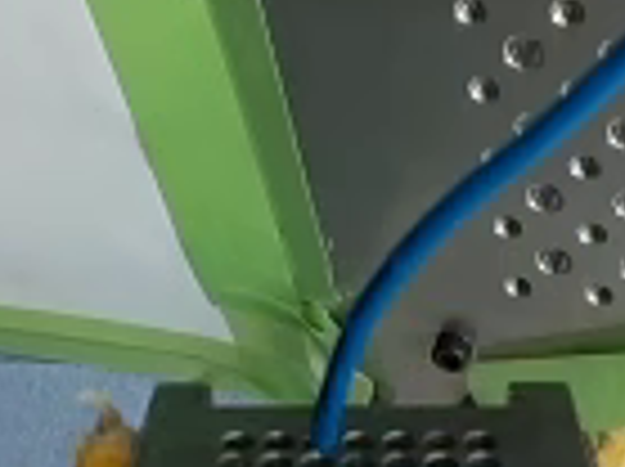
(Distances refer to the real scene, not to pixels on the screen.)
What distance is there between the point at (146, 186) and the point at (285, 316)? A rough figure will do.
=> Approximately 2 inches.
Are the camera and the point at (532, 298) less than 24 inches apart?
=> Yep
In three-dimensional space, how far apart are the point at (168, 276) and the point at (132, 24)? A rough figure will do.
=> I get 4 inches.
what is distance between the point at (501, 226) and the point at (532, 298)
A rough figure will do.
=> About 1 inch apart.
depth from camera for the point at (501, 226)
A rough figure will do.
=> I'd estimate 13 inches.
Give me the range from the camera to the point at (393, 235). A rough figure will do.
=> It's about 13 inches away.
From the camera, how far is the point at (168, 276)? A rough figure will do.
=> I'd estimate 15 inches.
